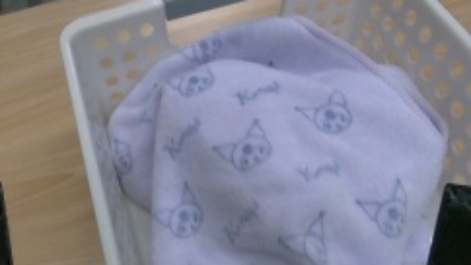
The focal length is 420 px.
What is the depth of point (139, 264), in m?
0.245
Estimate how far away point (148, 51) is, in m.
0.276
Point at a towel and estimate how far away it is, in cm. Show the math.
Position in the image: (279, 137)
Edges: (153, 237), (423, 215)
Apparent span = √((423 - 153)² + (237 - 215)²) = 271 px
Physical span ≈ 13.9 cm
Depth = focal length · physical span / apparent span = 420 · 13.9 / 271 = 21.5 cm
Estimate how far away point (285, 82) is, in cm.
23.4
